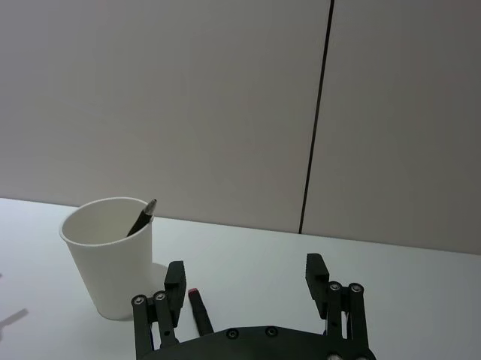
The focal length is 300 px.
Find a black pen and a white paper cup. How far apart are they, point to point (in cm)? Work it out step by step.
Black pen: at (146, 215), depth: about 29.0 cm
White paper cup: at (113, 262), depth: about 27.5 cm
Difference in the image plane: about 5.0 cm
Depth difference = 29.0 - 27.5 = 1.5 cm
Distance = sqrt(difference in the image plane^2 + depth difference^2) = sqrt(5.0^2 + 1.5^2) = 5.2 cm
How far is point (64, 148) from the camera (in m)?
0.470
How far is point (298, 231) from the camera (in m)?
0.471
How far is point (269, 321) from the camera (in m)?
0.331
